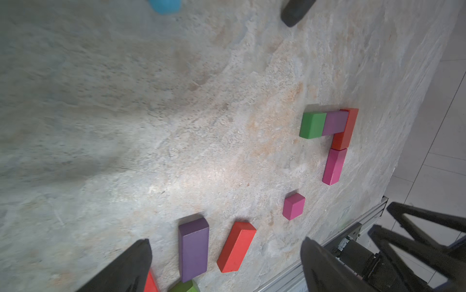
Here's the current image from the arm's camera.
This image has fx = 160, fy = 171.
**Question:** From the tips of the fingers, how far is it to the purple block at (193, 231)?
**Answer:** 75 millimeters

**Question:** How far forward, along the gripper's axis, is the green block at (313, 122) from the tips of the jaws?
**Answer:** 135 millimeters

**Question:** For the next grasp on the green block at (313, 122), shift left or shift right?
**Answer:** Right

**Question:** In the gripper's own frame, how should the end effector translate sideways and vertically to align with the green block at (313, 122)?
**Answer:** Right 108 millimeters, then up 28 millimeters

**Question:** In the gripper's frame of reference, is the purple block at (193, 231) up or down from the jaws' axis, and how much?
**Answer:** Down 48 millimeters

